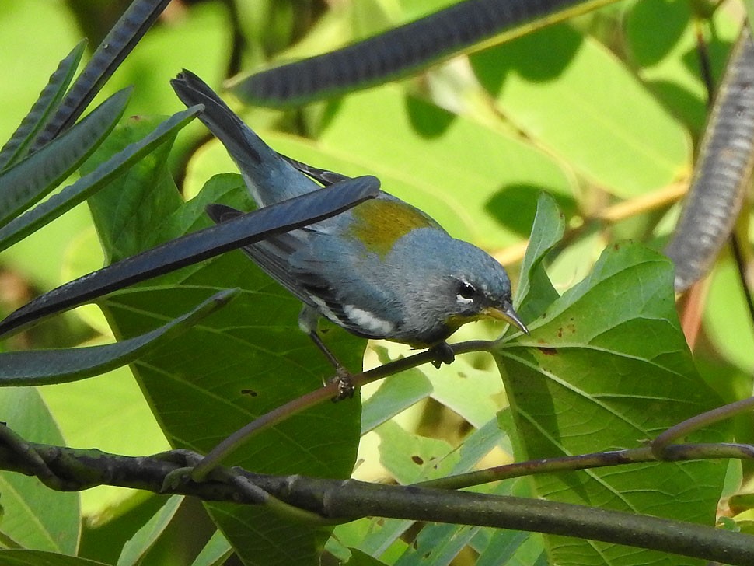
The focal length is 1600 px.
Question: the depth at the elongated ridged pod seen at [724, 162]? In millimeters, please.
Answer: 405 millimetres

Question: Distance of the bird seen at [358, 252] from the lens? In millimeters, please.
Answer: 403 millimetres

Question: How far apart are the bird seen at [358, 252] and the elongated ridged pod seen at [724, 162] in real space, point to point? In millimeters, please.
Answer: 95 millimetres

